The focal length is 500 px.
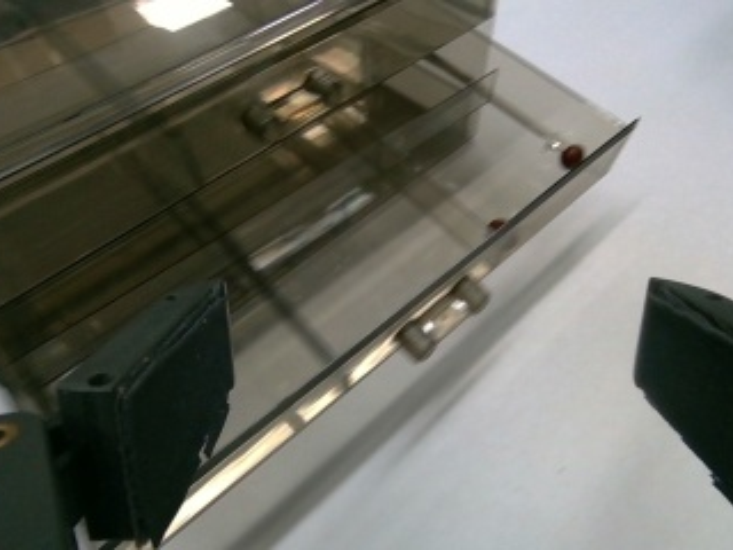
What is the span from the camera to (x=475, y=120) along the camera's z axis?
0.851ft

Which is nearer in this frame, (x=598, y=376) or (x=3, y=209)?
(x=3, y=209)

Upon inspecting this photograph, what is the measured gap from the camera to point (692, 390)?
0.08 metres

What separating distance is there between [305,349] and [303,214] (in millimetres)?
55

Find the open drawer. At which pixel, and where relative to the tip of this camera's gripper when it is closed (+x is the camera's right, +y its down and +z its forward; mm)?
(376, 262), offset (-8, -13, 117)

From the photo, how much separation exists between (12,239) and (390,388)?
0.13m

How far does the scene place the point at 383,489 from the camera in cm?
17.4

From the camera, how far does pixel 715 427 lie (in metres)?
0.07

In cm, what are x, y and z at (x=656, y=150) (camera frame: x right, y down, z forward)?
(16.0, -6.9, 26.9)

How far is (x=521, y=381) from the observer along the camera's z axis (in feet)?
0.64

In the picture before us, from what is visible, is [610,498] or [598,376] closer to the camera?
[610,498]

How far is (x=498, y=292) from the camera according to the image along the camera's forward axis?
219mm

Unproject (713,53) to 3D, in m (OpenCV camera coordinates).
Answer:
(0.230, -0.146, 0.320)

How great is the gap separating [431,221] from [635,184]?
111mm

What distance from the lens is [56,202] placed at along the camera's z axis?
13.4 centimetres

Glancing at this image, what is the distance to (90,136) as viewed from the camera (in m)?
0.13

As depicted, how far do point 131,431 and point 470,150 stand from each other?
9.55 inches

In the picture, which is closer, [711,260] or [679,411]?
[679,411]
